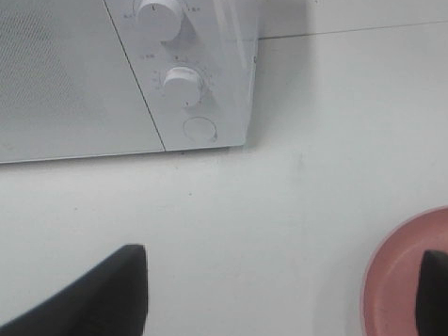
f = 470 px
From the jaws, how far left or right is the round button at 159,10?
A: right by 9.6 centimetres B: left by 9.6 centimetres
B
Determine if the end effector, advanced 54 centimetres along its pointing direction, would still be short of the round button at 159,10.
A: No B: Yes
A
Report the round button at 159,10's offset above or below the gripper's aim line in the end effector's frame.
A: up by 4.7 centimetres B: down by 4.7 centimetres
A
